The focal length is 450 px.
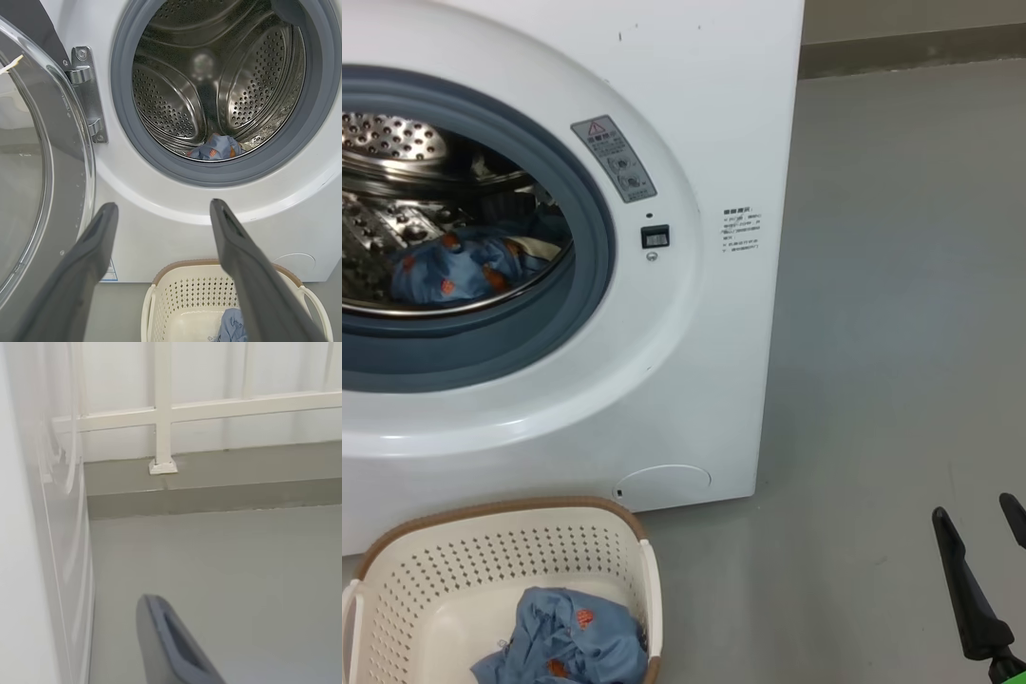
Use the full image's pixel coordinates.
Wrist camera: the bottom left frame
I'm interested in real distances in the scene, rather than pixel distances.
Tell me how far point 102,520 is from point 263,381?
1.702 feet

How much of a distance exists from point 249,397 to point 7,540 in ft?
3.162

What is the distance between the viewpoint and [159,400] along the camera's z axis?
1.141 m

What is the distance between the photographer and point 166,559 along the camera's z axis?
1013 millimetres

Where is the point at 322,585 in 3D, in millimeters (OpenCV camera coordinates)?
(272, 139, 937)

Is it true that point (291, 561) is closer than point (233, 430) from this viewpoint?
Yes

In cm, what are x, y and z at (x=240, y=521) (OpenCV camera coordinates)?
(16.0, 2.4, 116.6)

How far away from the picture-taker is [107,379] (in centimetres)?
112.2

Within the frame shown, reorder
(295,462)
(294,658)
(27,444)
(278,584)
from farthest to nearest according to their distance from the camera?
(295,462) > (278,584) > (294,658) > (27,444)

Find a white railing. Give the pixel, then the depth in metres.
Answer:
(316, 395), 1.232 metres

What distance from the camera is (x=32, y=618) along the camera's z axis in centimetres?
39.5

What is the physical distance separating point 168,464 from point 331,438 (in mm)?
462

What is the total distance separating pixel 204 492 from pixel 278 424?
321 mm

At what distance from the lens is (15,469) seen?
0.327 m

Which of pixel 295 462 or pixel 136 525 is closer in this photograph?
pixel 136 525

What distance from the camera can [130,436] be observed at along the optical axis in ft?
4.097

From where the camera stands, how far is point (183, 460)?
1.326 m

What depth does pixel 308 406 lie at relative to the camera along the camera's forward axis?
1.240m
